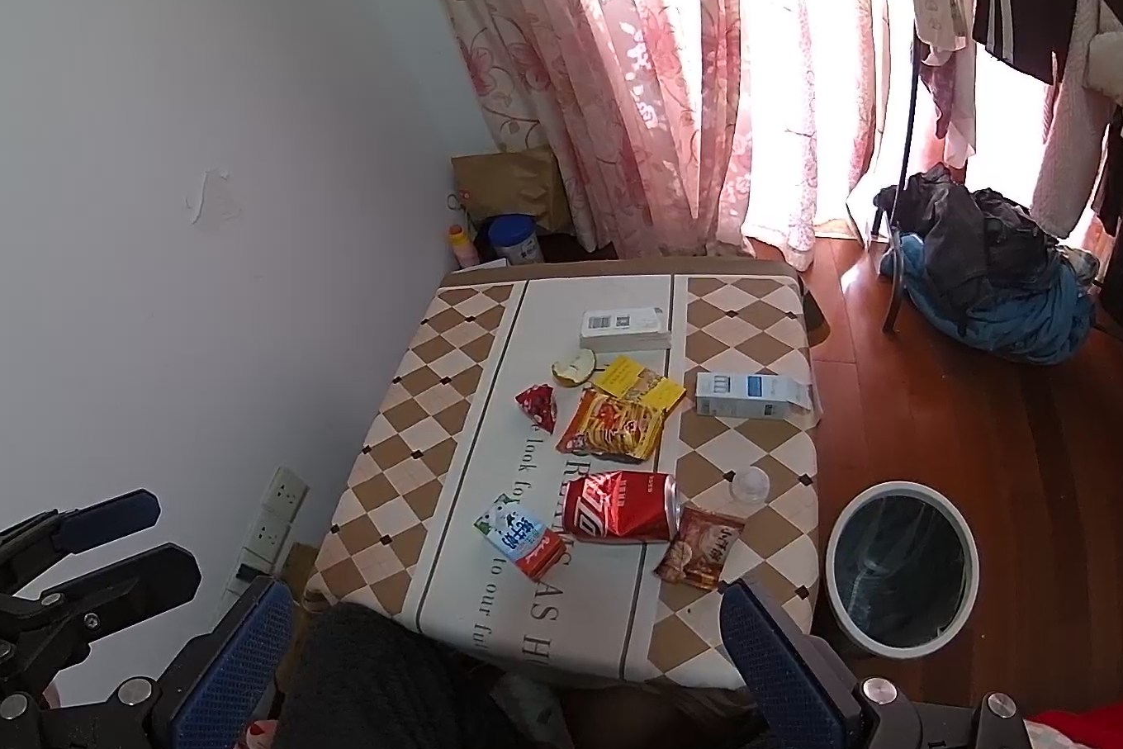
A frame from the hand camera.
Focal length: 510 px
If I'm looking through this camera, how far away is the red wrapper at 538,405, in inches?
The depth is 23.7 in.

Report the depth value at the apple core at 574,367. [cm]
Looks like 64.2 cm.

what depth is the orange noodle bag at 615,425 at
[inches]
I'd say 22.2 in.

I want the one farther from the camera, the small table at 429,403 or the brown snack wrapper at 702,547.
the small table

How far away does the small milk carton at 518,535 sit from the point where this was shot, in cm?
About 51.4 cm from the camera.

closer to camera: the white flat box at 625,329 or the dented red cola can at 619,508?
Closer: the dented red cola can

